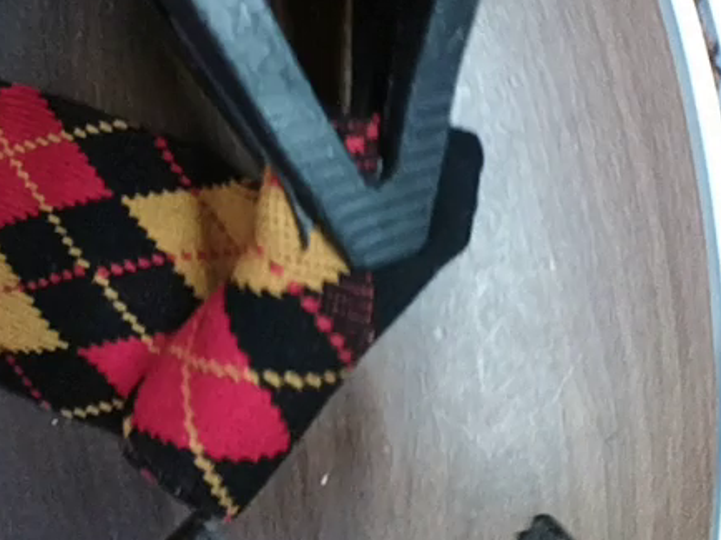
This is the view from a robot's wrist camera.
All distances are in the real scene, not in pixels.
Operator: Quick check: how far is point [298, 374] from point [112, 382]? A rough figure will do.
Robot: Somewhere around 5 cm.
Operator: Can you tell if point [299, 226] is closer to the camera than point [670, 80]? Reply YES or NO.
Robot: YES.
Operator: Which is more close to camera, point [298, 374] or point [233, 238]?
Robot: point [298, 374]
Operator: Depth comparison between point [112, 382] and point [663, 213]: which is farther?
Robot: Point [663, 213] sits farther back.
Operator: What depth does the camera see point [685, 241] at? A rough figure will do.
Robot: About 15 cm.
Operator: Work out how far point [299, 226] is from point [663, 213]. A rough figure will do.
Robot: About 11 cm apart.
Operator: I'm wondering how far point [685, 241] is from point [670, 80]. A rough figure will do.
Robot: 5 cm or so.
